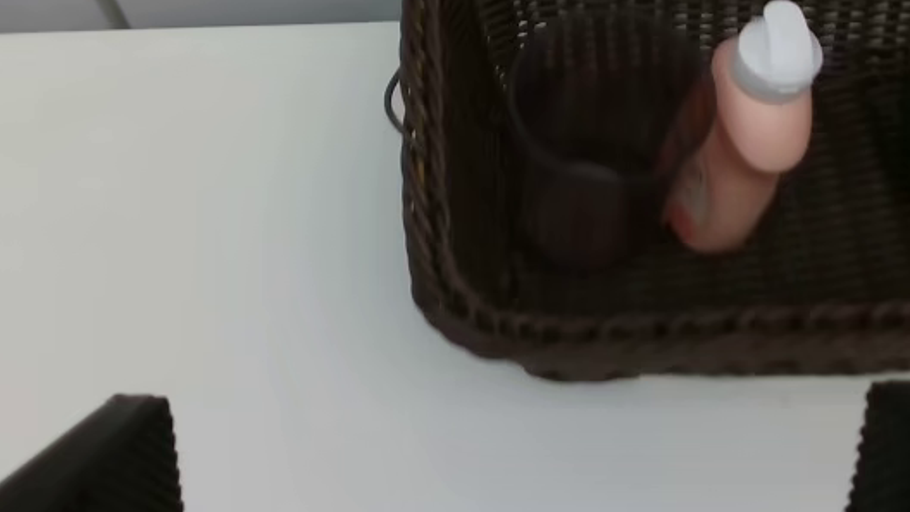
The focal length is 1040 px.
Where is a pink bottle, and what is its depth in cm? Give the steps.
Pixel: (764, 69)
Endpoints: (718, 118), (807, 145)
Apparent size = sqrt((807 - 718)**2 + (145 - 118)**2) = 93 px
True size ~ 3.1 cm
Depth = focal length * true size / apparent size = 1040 * 3.1 / 93 = 34.7 cm
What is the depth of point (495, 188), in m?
0.432
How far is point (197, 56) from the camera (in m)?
0.480
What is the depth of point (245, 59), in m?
0.479
